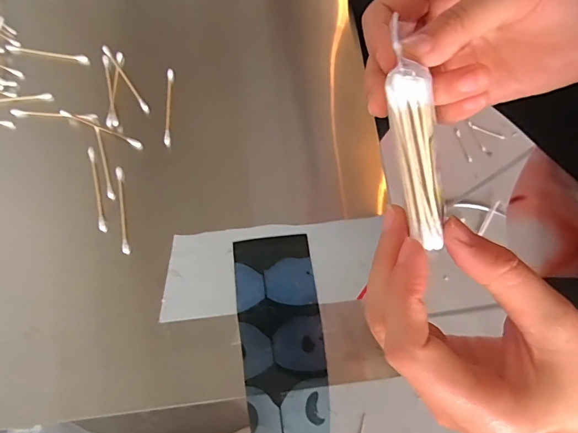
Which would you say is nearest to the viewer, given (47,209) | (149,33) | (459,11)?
(459,11)

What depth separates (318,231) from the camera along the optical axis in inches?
12.97

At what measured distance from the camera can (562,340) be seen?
6.40 inches

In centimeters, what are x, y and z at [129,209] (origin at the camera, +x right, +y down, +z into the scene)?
(-13.0, -0.6, 33.3)

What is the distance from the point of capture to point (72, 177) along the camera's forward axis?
336 mm

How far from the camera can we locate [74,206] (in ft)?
1.087

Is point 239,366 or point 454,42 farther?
point 239,366

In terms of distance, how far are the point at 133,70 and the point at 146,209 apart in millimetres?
255

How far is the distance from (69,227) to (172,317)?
0.113 meters

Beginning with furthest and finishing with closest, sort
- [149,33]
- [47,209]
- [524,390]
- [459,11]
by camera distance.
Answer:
[149,33] > [47,209] > [459,11] > [524,390]

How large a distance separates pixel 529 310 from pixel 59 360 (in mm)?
302

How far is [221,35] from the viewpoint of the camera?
0.537 meters

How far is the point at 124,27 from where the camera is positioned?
498 mm

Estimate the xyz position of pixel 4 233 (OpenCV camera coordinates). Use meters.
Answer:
(-0.227, 0.013, 0.326)

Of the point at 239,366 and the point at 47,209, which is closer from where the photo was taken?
the point at 239,366

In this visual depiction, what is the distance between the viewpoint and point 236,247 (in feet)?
1.063

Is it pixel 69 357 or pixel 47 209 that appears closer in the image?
pixel 69 357

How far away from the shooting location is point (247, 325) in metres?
0.309

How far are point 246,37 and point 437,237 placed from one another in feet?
1.523

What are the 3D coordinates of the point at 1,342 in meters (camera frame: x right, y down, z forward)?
(-0.210, 0.092, 0.298)

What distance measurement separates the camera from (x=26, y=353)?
29.6 centimetres

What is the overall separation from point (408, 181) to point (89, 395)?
10.47 inches

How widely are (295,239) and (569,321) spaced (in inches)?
7.78
